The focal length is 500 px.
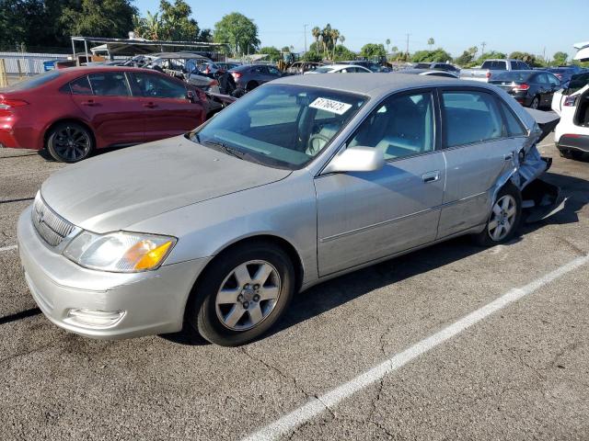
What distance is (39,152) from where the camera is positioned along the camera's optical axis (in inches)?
336

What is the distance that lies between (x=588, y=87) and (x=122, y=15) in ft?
196

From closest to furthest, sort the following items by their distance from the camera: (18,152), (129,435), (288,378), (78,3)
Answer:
(129,435)
(288,378)
(18,152)
(78,3)

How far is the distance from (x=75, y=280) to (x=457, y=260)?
320cm

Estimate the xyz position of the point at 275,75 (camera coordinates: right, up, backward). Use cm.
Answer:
(-86, 664, -2277)

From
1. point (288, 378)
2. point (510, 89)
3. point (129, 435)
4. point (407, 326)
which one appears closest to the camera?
point (129, 435)

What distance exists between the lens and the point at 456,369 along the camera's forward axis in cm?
290

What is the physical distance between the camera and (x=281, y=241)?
304 cm

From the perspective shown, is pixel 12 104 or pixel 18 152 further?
pixel 18 152

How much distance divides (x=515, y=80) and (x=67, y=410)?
1705cm

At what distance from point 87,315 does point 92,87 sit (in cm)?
616

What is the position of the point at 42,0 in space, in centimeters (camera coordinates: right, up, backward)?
(-2730, 2391, -5388)

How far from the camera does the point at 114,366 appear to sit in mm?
2799

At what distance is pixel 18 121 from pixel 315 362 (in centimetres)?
632

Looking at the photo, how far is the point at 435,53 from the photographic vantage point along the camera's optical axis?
7894 cm

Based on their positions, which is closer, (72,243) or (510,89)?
(72,243)

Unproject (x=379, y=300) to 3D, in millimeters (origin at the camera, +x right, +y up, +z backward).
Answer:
(627, -593, -3658)

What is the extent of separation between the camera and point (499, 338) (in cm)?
323

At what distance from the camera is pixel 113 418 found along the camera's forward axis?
242cm

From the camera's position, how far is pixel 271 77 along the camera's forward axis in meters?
22.0

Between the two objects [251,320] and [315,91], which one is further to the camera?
[315,91]

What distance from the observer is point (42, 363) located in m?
2.80

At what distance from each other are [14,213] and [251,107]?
2.98 metres
